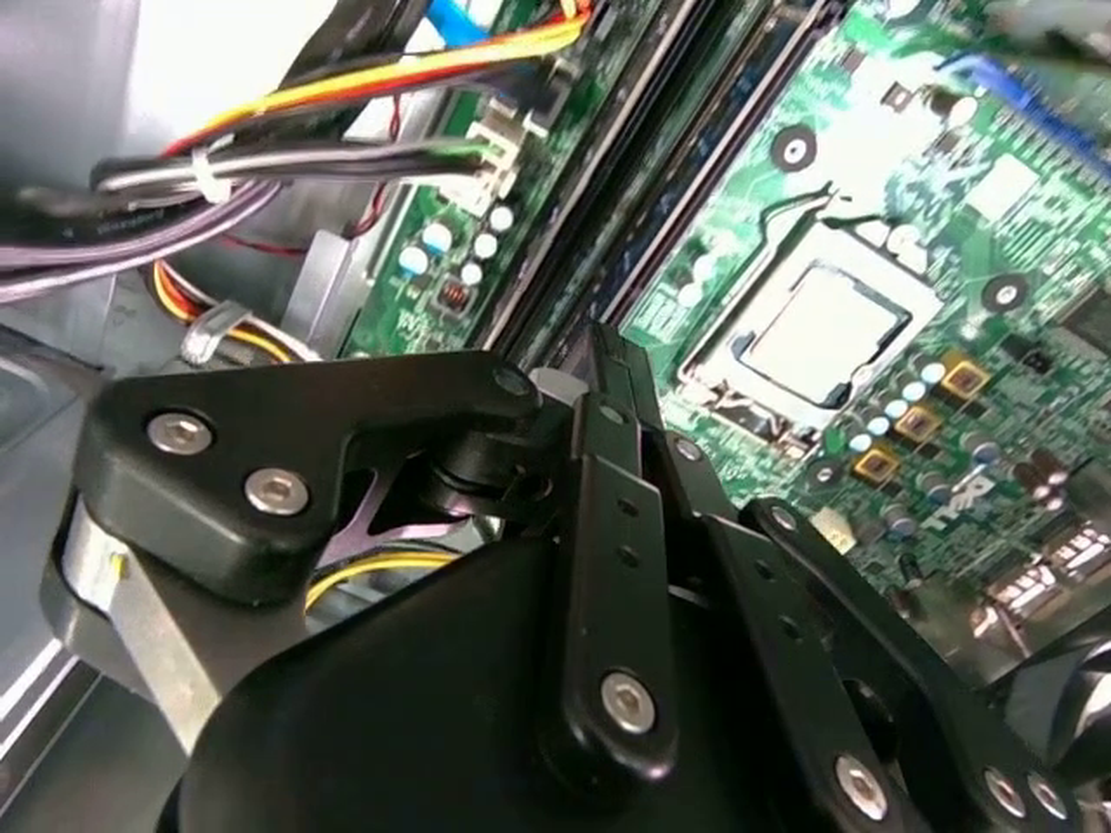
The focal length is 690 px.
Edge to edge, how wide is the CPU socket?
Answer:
about 6.6 centimetres
